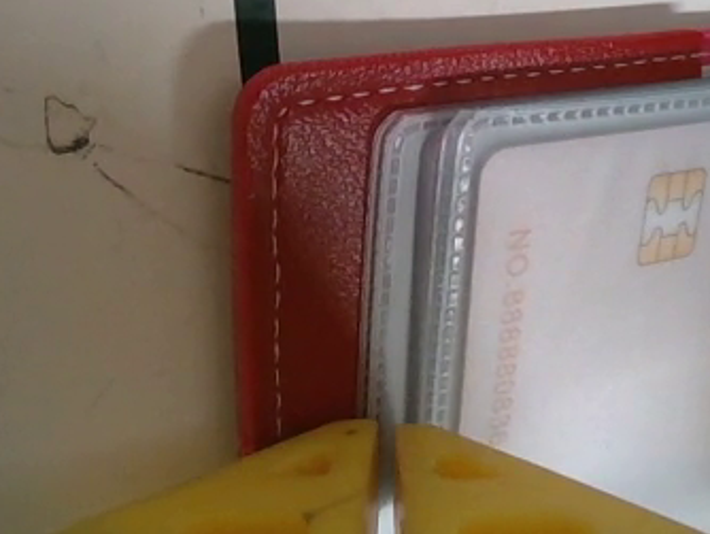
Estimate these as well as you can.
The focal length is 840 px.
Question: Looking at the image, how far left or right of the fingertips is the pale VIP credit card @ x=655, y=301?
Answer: 3.2 centimetres right to line up with the pale VIP credit card @ x=655, y=301.

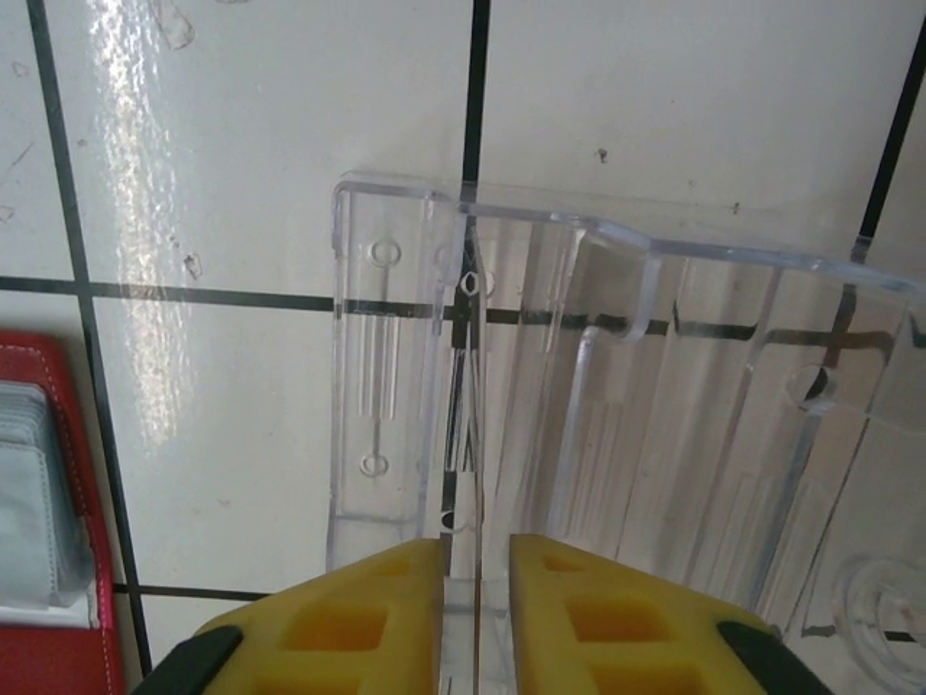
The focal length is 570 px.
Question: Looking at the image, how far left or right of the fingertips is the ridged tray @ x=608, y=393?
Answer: 3.8 centimetres right to line up with the ridged tray @ x=608, y=393.

